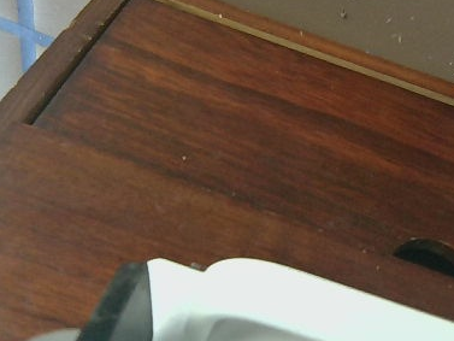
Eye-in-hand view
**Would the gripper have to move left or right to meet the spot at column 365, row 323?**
right

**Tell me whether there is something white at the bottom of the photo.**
Yes, there is a white object at the bottom of the photo.

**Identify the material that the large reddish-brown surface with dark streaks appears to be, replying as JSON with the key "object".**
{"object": "wood"}

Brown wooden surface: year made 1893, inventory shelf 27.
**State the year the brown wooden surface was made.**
1893

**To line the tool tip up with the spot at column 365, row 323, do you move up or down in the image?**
down

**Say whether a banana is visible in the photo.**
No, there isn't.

